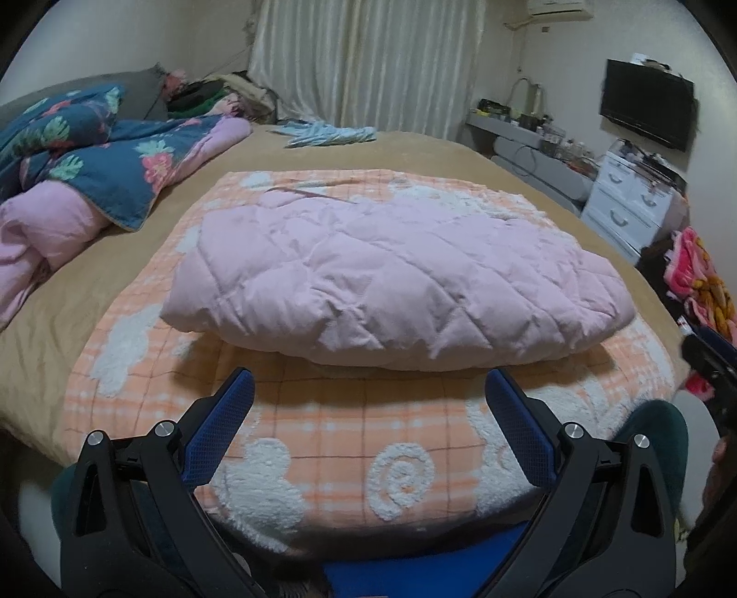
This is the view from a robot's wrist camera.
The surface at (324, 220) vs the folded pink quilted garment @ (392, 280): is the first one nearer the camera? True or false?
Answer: False.
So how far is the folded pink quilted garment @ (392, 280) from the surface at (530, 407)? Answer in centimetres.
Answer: About 17.7 centimetres.
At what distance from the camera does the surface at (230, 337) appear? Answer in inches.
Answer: It's roughly 8.3 inches from the lens.
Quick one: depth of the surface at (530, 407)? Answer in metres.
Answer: 0.078 metres or so.
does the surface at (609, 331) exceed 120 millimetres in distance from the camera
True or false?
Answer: True.
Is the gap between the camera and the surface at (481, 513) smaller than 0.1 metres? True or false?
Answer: False.
